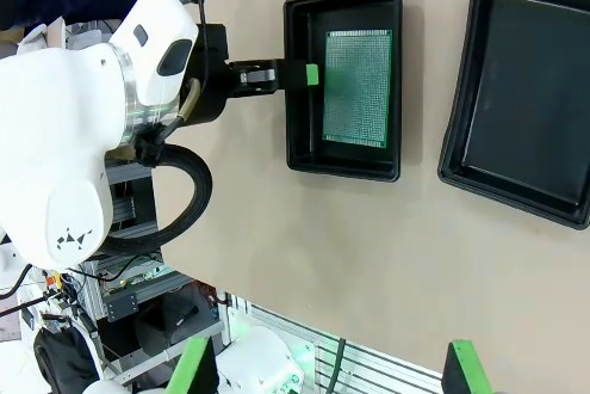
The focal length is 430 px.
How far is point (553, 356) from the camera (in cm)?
36.6
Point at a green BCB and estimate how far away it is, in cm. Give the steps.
Position in the image: (359, 88)
Edges: (354, 144), (359, 30)
Size in pixels = √((359 - 354)² + (144 - 30)²) = 114 px
Physical size ≈ 12.1 cm
Depth = focal length × physical size / size in pixels = 430 × 12.1 / 114 = 45.6 cm
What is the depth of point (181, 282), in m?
1.917
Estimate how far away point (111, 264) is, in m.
1.979
